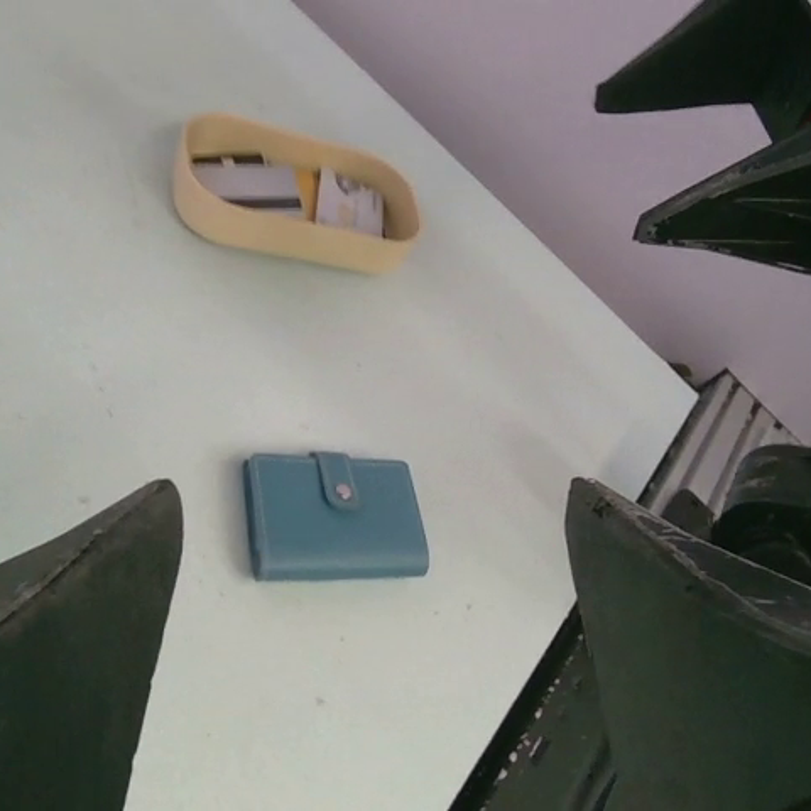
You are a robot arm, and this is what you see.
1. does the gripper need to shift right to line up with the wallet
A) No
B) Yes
A
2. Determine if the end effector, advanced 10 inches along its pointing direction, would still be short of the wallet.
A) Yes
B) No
B
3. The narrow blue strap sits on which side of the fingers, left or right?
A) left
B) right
A
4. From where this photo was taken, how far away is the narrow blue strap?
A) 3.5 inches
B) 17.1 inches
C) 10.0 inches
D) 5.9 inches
B
